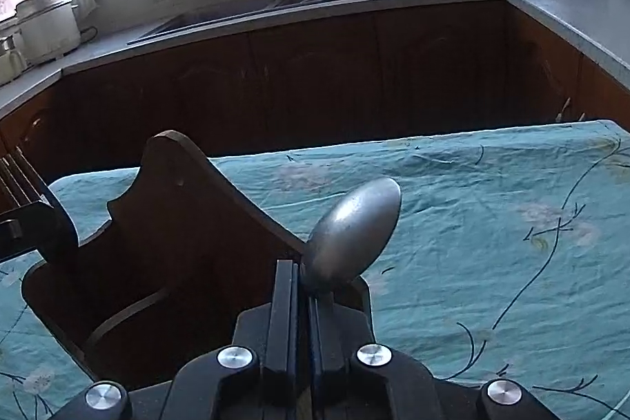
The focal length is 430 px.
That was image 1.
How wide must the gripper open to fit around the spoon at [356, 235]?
1.7 centimetres
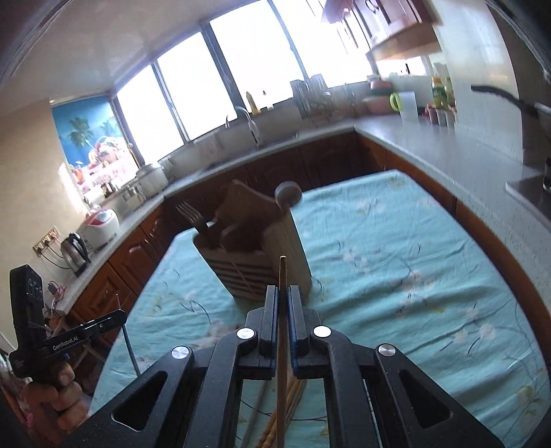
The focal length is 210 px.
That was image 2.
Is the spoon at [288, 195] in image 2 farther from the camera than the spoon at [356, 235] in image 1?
yes
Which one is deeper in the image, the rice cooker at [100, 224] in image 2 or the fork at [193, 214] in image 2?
the rice cooker
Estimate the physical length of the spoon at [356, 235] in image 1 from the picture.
3.5 centimetres
